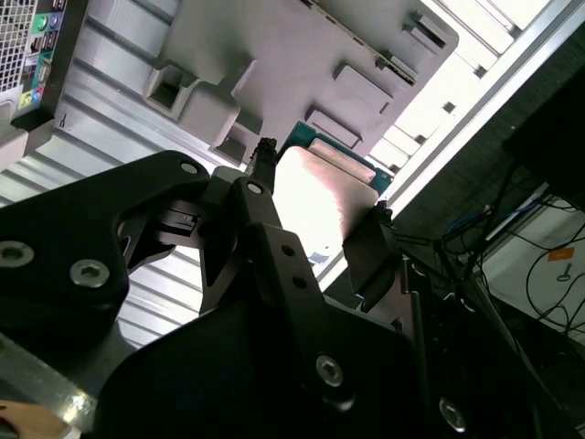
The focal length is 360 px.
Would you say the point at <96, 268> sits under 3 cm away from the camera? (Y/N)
N
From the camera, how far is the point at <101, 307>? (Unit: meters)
0.060 m
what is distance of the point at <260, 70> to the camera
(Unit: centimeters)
33.1 cm
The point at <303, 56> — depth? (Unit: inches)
12.7 in
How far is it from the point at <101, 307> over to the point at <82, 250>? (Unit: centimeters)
1.3 cm
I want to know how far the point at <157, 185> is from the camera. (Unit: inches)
3.6 in
